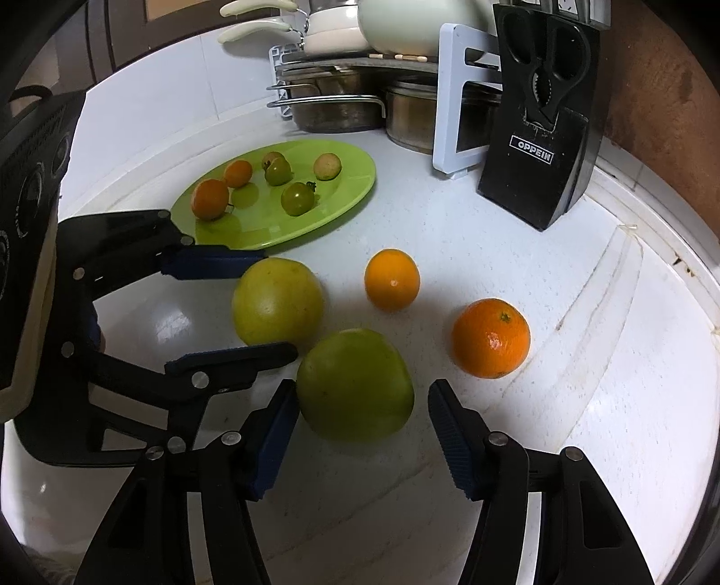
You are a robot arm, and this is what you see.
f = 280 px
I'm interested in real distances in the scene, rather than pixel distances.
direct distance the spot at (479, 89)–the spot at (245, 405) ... 35.3 cm.
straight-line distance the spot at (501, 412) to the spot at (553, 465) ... 6.7 cm.
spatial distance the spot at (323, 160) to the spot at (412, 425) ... 24.1 cm.
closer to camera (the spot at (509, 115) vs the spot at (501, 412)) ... The spot at (501, 412).
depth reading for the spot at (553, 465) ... 6.1 cm.
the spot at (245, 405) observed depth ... 13.5 cm.
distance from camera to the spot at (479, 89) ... 21.0 cm.
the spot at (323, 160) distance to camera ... 24.2 cm.
